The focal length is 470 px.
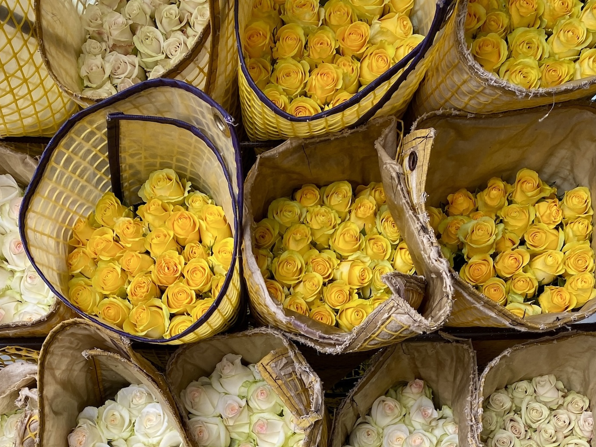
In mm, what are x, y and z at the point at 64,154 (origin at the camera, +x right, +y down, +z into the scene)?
(-394, -116, 791)

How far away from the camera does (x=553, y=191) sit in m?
0.93

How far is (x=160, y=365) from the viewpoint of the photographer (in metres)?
0.95

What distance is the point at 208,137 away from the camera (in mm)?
774

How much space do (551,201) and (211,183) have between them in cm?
65

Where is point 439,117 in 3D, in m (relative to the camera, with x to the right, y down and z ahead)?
(0.24, -0.18, 0.81)

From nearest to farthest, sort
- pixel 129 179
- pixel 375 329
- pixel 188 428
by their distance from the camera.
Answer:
pixel 375 329 < pixel 188 428 < pixel 129 179

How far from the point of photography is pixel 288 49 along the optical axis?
2.74 feet

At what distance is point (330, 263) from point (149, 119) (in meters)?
0.40

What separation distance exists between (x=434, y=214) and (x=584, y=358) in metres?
0.38

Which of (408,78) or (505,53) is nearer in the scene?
(408,78)

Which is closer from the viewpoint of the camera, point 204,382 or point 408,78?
point 408,78

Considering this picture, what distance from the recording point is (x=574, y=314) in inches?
28.8

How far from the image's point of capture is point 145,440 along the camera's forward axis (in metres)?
0.83

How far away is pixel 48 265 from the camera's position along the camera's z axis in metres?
0.79

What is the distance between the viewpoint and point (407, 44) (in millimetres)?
810

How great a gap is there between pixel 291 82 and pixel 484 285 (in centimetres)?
50

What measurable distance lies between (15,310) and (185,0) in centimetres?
68

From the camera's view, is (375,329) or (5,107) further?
(5,107)

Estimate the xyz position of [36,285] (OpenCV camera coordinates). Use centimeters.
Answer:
(-50, 12, 90)

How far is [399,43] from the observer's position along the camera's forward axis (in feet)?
2.72

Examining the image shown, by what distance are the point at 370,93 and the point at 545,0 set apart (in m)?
0.44

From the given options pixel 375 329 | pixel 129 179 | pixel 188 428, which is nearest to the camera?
pixel 375 329
